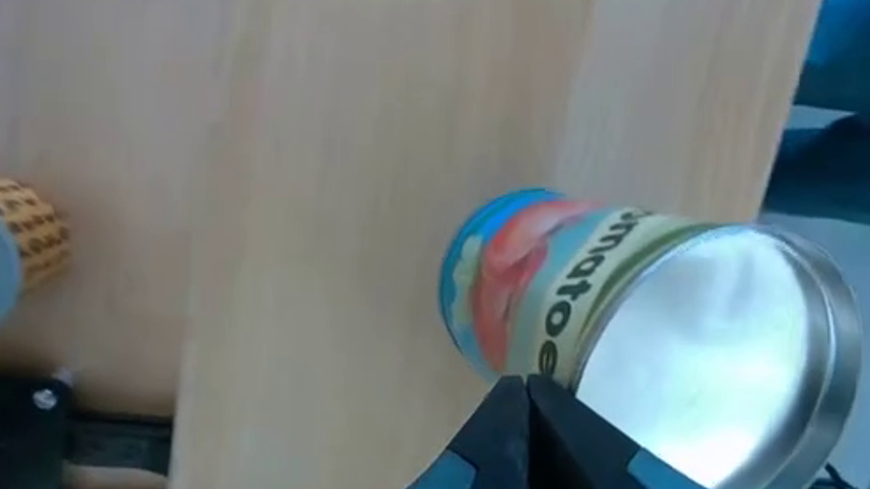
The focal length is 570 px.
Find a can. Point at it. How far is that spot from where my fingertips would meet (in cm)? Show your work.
Where the fingertips would meet: pixel (518, 399), depth ≈ 11.0 cm
Can: pixel (685, 318), depth ≈ 12.7 cm
Forward = object depth − fingertip depth = 12.7 − 11.0 = 1.7 cm
Right of the fingertips ≈ 3.9 cm
Down from the fingertips ≈ -1.5 cm
Straight-line distance = √(forward² + right² + down²) = √(1.7² + 3.9² + (-1.5)²) = 4.5 cm
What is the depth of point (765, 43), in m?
0.204
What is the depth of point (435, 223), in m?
0.185
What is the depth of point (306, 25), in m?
0.159
